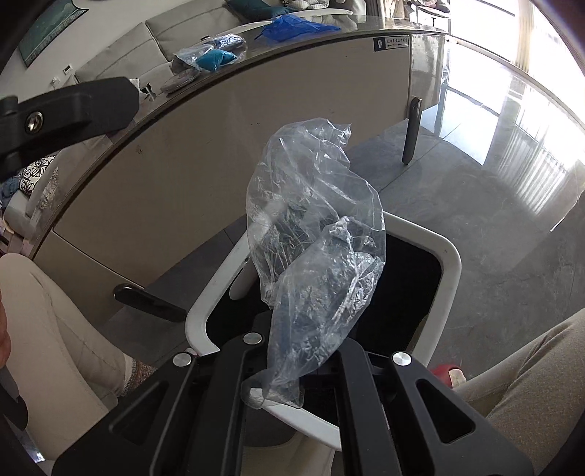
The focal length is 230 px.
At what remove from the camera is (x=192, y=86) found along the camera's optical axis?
7.60 inches

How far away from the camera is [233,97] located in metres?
0.23

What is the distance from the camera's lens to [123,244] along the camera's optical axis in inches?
10.80

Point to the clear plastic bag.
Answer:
[314,234]

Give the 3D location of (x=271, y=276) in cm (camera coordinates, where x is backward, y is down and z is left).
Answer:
(-12.7, 2.1, 1.2)

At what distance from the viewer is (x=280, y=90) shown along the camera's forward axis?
0.26 m

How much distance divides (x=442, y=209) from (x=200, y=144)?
55.7 centimetres

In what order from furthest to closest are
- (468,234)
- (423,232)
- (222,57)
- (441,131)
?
(441,131), (468,234), (222,57), (423,232)

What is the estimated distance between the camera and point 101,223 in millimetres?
230

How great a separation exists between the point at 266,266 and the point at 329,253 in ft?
0.16

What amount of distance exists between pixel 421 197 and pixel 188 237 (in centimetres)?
55.0

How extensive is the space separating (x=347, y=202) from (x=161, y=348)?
2.091 feet

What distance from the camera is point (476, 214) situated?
448 millimetres

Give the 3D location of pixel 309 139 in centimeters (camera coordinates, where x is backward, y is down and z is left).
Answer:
(-13.8, -6.7, -1.2)

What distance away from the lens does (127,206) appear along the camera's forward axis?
0.800 ft

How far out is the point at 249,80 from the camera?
225 mm

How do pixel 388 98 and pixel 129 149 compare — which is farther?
pixel 388 98

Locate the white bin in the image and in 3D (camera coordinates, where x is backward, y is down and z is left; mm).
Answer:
(448, 256), at (-158, 13, -134)
